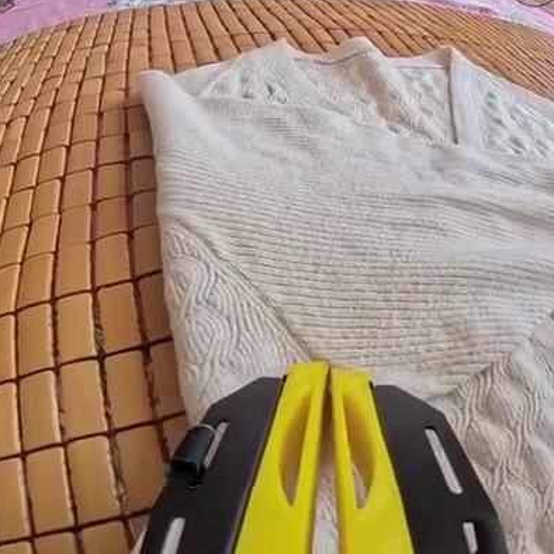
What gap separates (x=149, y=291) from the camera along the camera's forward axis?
208mm

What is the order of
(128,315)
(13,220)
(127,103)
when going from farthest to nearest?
(127,103) → (13,220) → (128,315)

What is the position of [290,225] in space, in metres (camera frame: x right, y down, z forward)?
(0.007, -0.029, 0.226)

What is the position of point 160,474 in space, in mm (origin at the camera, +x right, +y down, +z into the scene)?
(-53, 82, 153)

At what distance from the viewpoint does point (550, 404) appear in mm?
160

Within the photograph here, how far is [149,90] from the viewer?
316 mm

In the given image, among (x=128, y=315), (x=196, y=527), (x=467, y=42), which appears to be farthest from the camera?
(x=467, y=42)

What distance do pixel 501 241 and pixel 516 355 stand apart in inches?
3.31

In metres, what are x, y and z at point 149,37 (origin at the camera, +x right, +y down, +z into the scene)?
(-0.162, -0.301, 0.447)

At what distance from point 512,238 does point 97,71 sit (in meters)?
0.41

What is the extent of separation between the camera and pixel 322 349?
17.9 cm

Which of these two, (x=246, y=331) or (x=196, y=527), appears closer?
(x=196, y=527)

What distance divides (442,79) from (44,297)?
1.390ft

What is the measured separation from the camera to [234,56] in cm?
39.6

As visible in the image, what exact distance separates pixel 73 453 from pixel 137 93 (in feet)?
1.01

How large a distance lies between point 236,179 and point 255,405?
179 millimetres

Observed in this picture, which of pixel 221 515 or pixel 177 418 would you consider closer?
pixel 221 515

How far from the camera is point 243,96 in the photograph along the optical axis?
32.7cm

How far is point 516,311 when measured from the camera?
7.68 inches

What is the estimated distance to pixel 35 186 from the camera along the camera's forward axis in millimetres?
267

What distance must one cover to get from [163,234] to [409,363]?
0.15m

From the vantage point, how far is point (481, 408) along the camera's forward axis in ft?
0.52

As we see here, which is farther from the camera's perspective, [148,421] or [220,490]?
[148,421]
